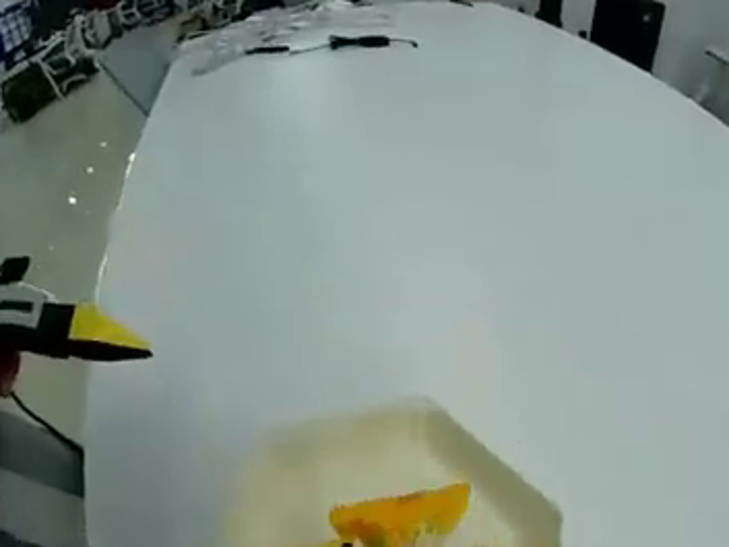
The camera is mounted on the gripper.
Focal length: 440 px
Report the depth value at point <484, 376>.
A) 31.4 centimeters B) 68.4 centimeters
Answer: A
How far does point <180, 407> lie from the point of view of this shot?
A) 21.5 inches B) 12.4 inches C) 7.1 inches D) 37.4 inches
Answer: B
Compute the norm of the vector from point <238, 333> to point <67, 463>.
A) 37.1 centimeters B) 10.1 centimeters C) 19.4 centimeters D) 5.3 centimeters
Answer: C
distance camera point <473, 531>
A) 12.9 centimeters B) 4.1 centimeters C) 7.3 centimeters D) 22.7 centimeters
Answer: D
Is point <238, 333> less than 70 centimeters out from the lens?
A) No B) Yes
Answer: B
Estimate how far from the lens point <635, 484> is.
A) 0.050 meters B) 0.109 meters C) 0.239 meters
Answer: C
